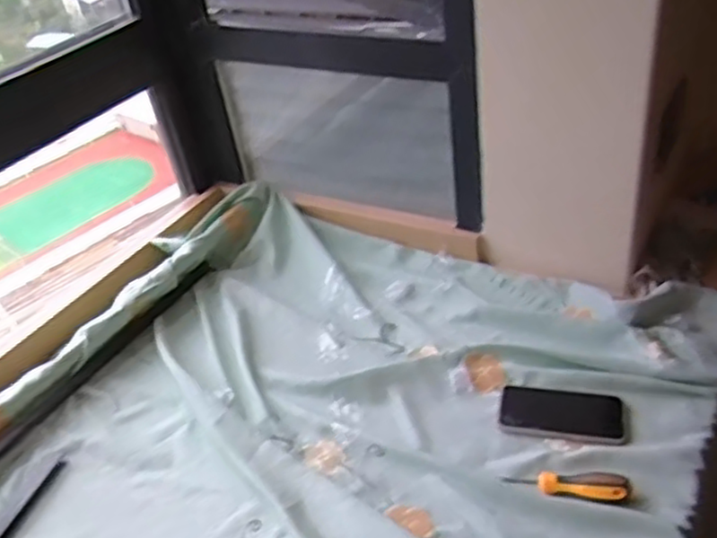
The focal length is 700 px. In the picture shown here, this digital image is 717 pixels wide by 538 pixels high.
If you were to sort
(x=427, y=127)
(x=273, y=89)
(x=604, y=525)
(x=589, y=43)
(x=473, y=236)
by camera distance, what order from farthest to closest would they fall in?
1. (x=273, y=89)
2. (x=427, y=127)
3. (x=473, y=236)
4. (x=589, y=43)
5. (x=604, y=525)

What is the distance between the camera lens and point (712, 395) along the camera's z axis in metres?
0.910

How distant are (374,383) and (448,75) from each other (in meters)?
0.467

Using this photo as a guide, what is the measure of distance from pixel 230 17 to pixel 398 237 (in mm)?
1135

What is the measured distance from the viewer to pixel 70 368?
107.9cm

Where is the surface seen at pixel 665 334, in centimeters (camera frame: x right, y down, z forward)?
(44.3, 9.5, 99.2)

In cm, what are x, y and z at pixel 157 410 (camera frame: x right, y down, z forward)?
(-29.5, 20.9, 104.4)

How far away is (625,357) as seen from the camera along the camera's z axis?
3.221ft

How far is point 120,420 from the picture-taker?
3.399 ft

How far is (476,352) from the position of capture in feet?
3.307

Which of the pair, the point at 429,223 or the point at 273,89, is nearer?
the point at 429,223

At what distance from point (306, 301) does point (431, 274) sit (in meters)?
0.213

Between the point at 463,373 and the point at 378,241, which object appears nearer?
the point at 463,373

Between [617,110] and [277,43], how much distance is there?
57.0 centimetres

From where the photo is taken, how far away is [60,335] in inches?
47.64

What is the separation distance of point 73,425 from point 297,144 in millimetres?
1175

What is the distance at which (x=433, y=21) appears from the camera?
1.003 metres

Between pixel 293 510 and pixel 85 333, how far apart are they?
0.471 m

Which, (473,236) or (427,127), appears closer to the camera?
(473,236)

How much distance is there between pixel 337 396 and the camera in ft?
3.284

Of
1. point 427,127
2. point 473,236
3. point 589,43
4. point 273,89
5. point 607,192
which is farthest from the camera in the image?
point 273,89

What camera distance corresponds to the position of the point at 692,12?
1193 millimetres

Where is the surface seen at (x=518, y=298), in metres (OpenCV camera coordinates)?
(0.257, 0.048, 1.114)
